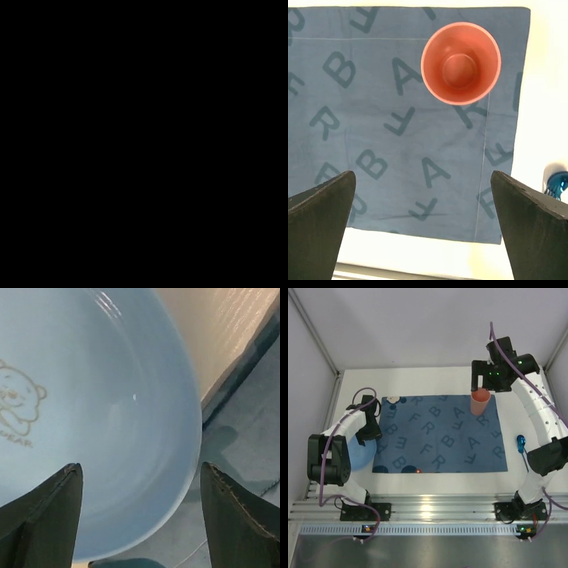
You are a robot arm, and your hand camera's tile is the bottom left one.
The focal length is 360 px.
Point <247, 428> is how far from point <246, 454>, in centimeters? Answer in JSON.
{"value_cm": 1.5}

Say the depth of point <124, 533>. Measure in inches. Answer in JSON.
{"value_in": 7.9}

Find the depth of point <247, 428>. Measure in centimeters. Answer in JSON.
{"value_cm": 16.7}

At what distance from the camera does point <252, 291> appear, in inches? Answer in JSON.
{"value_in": 5.4}

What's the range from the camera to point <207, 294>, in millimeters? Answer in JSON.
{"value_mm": 140}

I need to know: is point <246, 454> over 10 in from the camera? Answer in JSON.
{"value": false}

